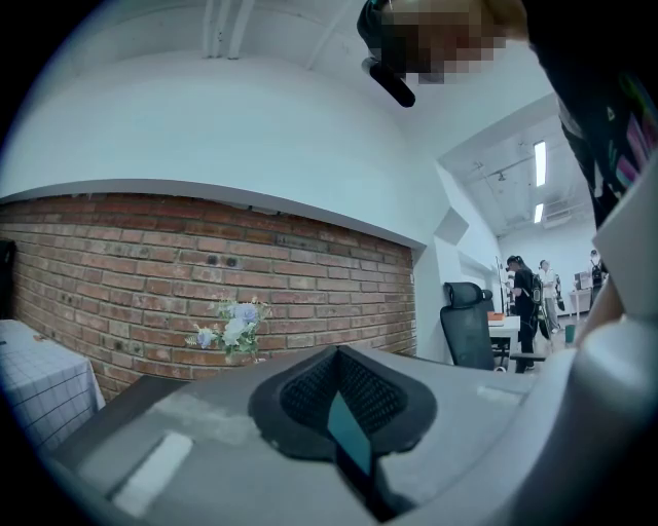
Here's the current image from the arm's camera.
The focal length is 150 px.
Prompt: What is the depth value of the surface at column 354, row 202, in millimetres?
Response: 658 mm

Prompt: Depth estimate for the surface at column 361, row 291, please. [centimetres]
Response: 75 cm

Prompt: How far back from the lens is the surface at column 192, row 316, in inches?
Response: 16 in

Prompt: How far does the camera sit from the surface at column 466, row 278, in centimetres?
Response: 156 cm

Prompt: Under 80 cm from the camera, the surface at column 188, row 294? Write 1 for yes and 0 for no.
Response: 1

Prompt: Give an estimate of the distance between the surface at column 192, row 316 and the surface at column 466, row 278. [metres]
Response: 2.43 m

